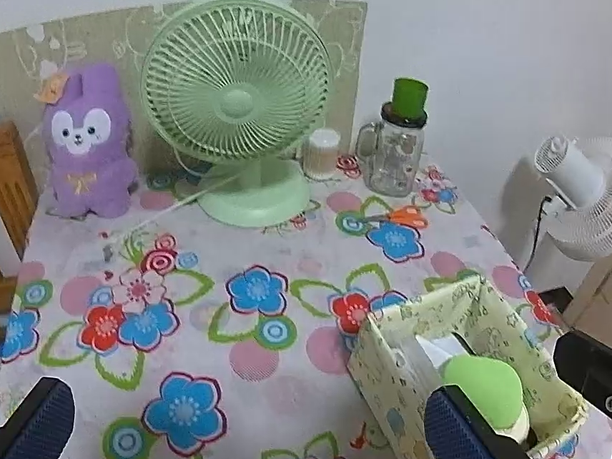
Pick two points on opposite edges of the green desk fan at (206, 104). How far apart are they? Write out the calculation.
Actual size: about 20.4 cm
Edges: (141, 92), (315, 125)
Size in the image = sqrt((315 - 141)^2 + (125 - 92)^2) = 177 px
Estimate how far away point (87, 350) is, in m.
0.47
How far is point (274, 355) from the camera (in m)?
0.47
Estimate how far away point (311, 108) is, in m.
0.47
